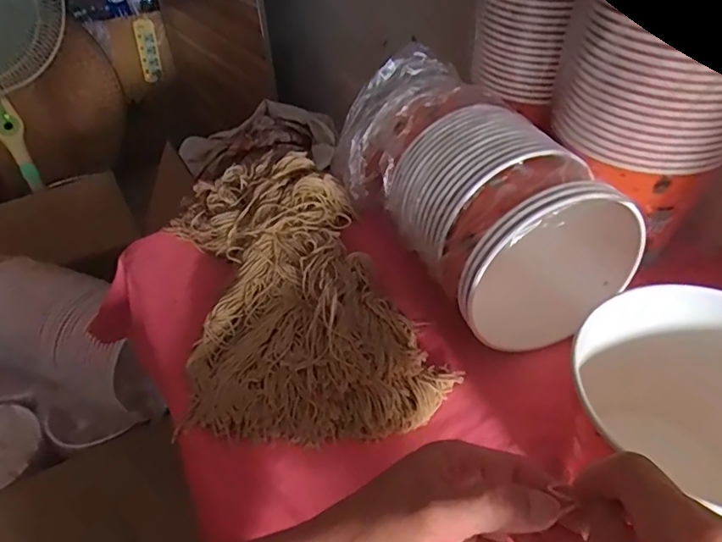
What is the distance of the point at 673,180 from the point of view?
0.489m

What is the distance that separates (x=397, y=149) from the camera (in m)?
0.545

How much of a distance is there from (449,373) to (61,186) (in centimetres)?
112.6

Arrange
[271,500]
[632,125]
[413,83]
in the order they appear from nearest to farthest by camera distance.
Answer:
[271,500]
[632,125]
[413,83]

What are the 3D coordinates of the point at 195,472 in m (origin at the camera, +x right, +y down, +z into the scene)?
(-0.135, 0.164, 0.435)

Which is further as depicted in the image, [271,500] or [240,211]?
[240,211]

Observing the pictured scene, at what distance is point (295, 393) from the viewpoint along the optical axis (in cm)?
44.9

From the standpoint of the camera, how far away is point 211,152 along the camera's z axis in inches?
48.41

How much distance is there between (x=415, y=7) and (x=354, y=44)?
0.598 ft

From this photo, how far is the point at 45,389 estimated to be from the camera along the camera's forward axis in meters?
0.832

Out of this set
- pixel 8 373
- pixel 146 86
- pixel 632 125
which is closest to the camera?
pixel 632 125

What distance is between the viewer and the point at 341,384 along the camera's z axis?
0.444 metres

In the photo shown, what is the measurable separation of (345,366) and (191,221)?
31.2 cm

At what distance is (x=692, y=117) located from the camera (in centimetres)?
44.4

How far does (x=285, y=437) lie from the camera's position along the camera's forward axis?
44.3cm

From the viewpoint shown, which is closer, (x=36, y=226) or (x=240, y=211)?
(x=240, y=211)

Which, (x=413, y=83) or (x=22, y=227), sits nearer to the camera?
(x=413, y=83)

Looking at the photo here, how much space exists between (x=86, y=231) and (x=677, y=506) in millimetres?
1410

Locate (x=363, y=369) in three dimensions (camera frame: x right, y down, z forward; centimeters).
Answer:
(0.3, 8.4, 45.4)

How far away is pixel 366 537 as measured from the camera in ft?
0.887

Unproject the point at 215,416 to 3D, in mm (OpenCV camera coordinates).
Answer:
(-123, 123, 452)

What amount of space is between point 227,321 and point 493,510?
12.40 inches

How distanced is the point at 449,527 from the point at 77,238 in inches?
52.55
